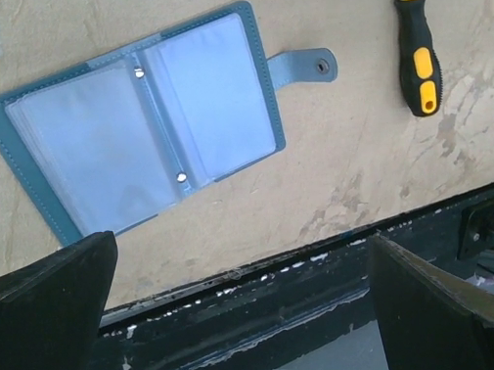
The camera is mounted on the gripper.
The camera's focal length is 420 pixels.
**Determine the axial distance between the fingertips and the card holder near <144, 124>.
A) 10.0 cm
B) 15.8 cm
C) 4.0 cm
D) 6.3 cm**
A) 10.0 cm

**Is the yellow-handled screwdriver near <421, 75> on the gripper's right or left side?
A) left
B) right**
B) right

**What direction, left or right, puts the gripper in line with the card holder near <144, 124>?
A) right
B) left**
B) left

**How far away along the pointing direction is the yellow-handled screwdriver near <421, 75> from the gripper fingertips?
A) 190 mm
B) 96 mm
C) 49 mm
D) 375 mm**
A) 190 mm

